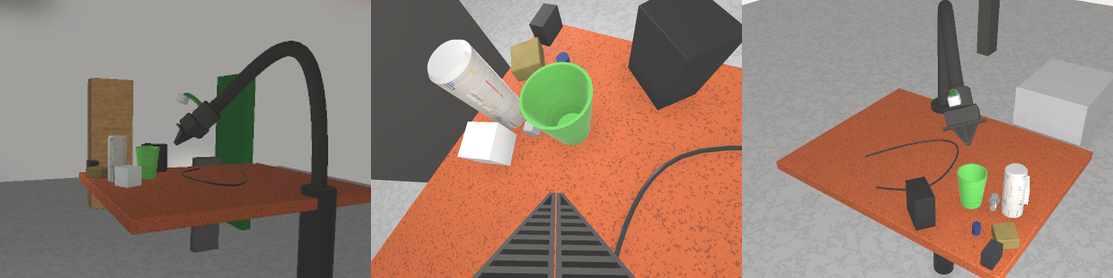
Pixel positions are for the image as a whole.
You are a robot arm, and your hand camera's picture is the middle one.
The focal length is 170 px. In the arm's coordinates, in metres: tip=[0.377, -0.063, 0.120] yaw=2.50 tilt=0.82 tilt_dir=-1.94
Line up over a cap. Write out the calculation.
Cap: pixel (563, 57)
Going straight down, the gripper lands at: (579, 195)
Error right in the picture ≈ -0.016 m
Error up in the picture ≈ 0.204 m
Picture right, in the arm's axes = (cos(yaw), sin(yaw)) = (cos(2.50), sin(2.50)) = (-0.801, 0.598)
Picture up, in the arm's axes = (-sin(yaw), cos(yaw)) = (-0.598, -0.801)
Move = error right * picture right + error up * picture up = -0.016 * (-0.801, 0.598) + 0.204 * (-0.598, -0.801) = (-0.109, -0.173) m
New position = tip + move = (0.377, -0.063) + (-0.109, -0.173) = (0.268, -0.236) m
Distance to move = sqrt((-0.109)^2 + (-0.173)^2) = 0.204 m
Lined up before moving (within 0.02 m)? 0.204 >= 0.02, so no
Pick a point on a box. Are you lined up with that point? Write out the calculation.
Box: pixel (680, 47)
Going straight down, the gripper lands at: (579, 195)
Error right in the picture ≈ 0.105 m
Error up in the picture ≈ 0.126 m
Picture right, in the arm's axes = (cos(yaw), sin(yaw)) = (cos(2.50), sin(2.50)) = (-0.801, 0.598)
Picture up, in the arm's axes = (-sin(yaw), cos(yaw)) = (-0.598, -0.801)
Move = error right * picture right + error up * picture up = 0.105 * (-0.801, 0.598) + 0.126 * (-0.598, -0.801) = (-0.159, -0.038) m
New position = tip + move = (0.377, -0.063) + (-0.159, -0.038) = (0.218, -0.101) m
Distance to move = sqrt((-0.159)^2 + (-0.038)^2) = 0.163 m
Lined up (within 0.02 m)? 0.163 >= 0.02, so no
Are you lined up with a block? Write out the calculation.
Block: pixel (487, 143)
Going straight down, the gripper lands at: (579, 195)
Error right in the picture ≈ -0.111 m
Error up in the picture ≈ 0.064 m
Picture right, in the arm's axes = (cos(yaw), sin(yaw)) = (cos(2.50), sin(2.50)) = (-0.801, 0.598)
Picture up, in the arm's axes = (-sin(yaw), cos(yaw)) = (-0.598, -0.801)
Move = error right * picture right + error up * picture up = -0.111 * (-0.801, 0.598) + 0.064 * (-0.598, -0.801) = (0.051, -0.118) m
New position = tip + move = (0.377, -0.063) + (0.051, -0.118) = (0.428, -0.181) m
Distance to move = sqrt(0.051^2 + (-0.118)^2) = 0.129 m
Lined up (within 0.02 m)? 0.129 >= 0.02, so no
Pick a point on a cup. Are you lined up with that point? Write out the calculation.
Cup: pixel (559, 101)
Going straight down, the gripper lands at: (579, 195)
Error right in the picture ≈ -0.018 m
Error up in the picture ≈ 0.121 m
Picture right, in the arm's axes = (cos(yaw), sin(yaw)) = (cos(2.50), sin(2.50)) = (-0.801, 0.598)
Picture up, in the arm's axes = (-sin(yaw), cos(yaw)) = (-0.598, -0.801)
Move = error right * picture right + error up * picture up = -0.018 * (-0.801, 0.598) + 0.121 * (-0.598, -0.801) = (-0.058, -0.108) m
New position = tip + move = (0.377, -0.063) + (-0.058, -0.108) = (0.319, -0.171) m
Distance to move = sqrt((-0.058)^2 + (-0.108)^2) = 0.123 m
Lined up (within 0.02 m)? 0.123 >= 0.02, so no
